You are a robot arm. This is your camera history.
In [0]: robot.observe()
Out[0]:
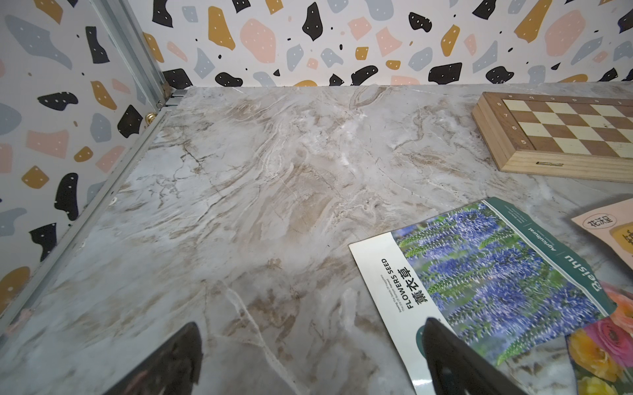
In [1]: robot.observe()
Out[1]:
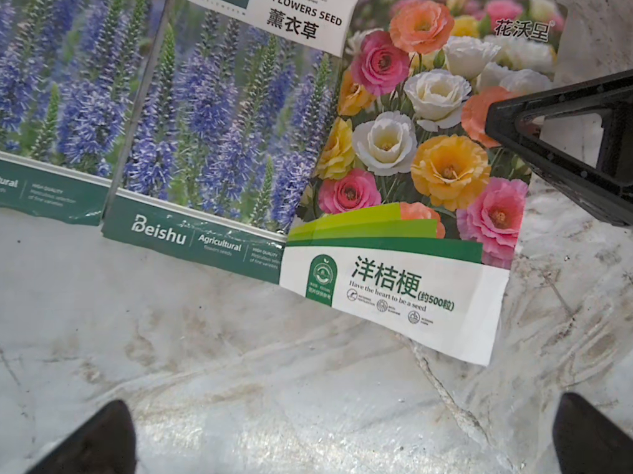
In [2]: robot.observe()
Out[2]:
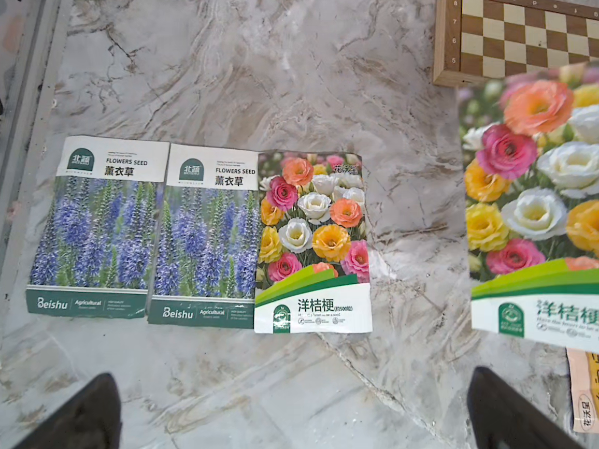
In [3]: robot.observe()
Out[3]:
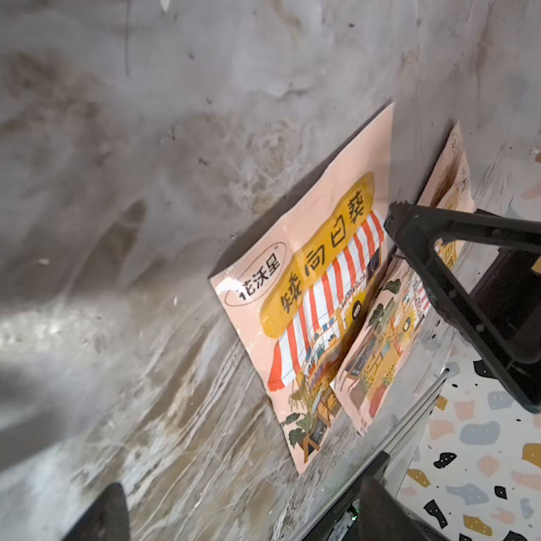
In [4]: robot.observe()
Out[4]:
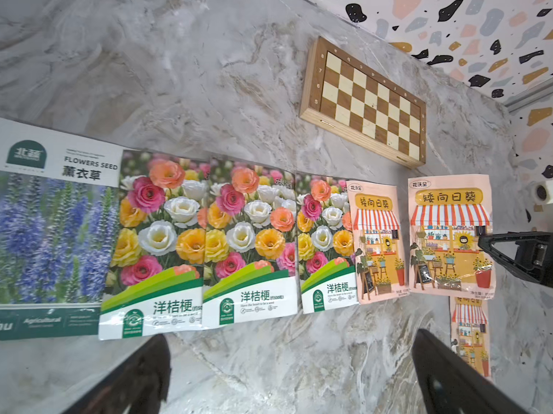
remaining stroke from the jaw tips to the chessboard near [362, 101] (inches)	13.9
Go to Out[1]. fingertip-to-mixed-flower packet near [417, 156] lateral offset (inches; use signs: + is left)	-1.5
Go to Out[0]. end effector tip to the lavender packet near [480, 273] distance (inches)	6.5
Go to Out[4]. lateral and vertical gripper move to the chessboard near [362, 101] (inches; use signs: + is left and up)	(-4.3, 2.1)
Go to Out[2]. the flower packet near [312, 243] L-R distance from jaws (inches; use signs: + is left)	-0.7
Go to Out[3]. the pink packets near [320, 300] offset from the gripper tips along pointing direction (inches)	3.7
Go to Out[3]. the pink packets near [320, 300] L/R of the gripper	right
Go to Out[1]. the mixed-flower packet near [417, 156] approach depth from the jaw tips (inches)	5.6
